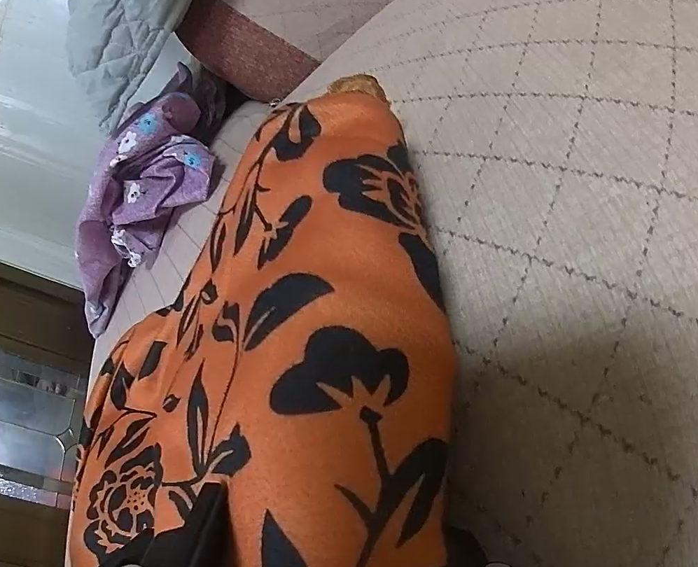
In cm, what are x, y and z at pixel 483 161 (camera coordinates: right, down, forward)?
(5.1, -4.8, 15.4)

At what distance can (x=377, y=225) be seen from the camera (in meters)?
0.117

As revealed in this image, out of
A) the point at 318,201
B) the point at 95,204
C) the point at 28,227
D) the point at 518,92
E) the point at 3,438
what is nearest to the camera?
the point at 318,201

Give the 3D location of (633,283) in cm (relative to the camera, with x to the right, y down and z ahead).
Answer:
(7.3, -0.4, 9.4)

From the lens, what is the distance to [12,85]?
62.4 cm

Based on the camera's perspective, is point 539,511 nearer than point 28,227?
Yes

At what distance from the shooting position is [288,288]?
4.51 inches

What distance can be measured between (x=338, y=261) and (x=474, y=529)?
79 mm

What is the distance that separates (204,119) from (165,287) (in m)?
0.221

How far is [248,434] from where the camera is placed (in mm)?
93

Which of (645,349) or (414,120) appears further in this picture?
(414,120)

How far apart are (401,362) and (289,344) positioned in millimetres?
27

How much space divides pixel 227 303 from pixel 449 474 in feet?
0.315

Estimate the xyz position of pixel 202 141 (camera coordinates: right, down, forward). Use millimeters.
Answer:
(-172, -182, 490)

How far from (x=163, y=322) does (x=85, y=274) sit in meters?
0.389

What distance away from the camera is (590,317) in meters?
0.100

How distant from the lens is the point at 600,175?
0.372ft

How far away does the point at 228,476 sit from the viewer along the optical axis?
93mm

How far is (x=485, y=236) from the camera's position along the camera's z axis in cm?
13.9

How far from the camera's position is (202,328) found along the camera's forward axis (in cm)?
17.1

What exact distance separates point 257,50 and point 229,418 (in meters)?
0.418

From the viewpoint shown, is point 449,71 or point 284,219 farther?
point 449,71

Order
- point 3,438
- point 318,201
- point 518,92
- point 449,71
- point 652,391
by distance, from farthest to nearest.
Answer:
point 3,438 > point 449,71 > point 518,92 > point 318,201 > point 652,391
